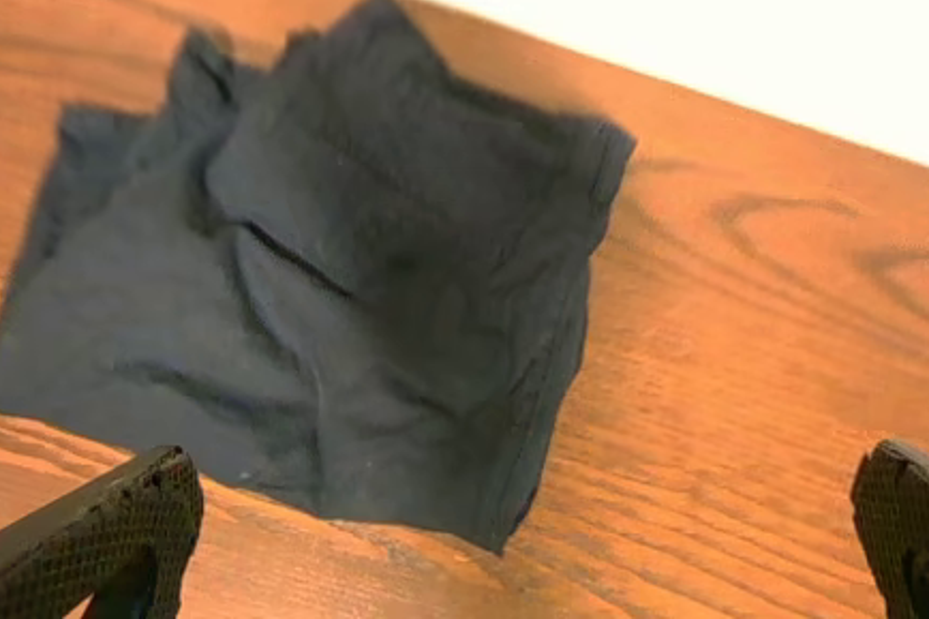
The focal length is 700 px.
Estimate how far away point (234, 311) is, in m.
0.338
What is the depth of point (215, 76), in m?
0.411
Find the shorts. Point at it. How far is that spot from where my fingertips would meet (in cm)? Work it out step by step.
Where the fingertips would meet: at (523, 481), depth: about 9.5 cm
Shorts: at (332, 255), depth: about 36.1 cm
Ahead = object depth - fingertip depth = 36.1 - 9.5 = 26.6 cm
Right of the fingertips: about -10.1 cm
Down from the fingertips: about -2.3 cm
Distance = sqrt(ahead^2 + right^2 + down^2) = sqrt(26.6^2 + (-10.1)^2 + (-2.3)^2) = 28.5 cm
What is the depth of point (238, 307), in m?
0.339
